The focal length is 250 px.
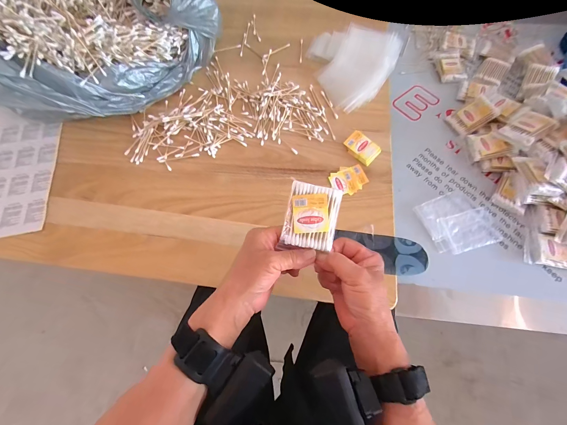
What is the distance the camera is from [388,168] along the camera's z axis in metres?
0.453

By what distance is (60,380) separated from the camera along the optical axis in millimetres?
846

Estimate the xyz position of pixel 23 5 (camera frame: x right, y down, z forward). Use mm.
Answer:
(-397, -316, 386)

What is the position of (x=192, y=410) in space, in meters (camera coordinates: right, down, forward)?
(-0.083, 0.182, 0.232)

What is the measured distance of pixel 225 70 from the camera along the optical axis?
1.766 ft

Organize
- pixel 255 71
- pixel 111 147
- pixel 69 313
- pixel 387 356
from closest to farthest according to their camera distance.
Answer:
pixel 387 356 → pixel 111 147 → pixel 255 71 → pixel 69 313

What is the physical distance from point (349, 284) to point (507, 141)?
454 mm

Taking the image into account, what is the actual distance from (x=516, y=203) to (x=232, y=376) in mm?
543

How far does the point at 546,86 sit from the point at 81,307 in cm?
141.3

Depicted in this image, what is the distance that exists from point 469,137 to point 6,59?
2.537 feet

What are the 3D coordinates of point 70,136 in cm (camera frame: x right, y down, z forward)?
(-41.0, -14.6, 48.7)

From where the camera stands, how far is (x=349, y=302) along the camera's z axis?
0.878ft

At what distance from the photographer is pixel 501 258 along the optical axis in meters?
0.446

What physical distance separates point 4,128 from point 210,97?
0.399m

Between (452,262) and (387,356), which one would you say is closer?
(387,356)

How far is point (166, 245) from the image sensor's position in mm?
396

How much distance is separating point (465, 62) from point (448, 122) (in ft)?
0.640

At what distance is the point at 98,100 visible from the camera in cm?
44.4

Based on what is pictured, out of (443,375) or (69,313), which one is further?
(69,313)

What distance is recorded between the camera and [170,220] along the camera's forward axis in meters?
0.414

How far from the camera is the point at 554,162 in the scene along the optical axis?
17.04 inches

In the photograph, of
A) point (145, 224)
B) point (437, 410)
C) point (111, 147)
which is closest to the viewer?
point (145, 224)

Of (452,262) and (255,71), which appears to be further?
(255,71)
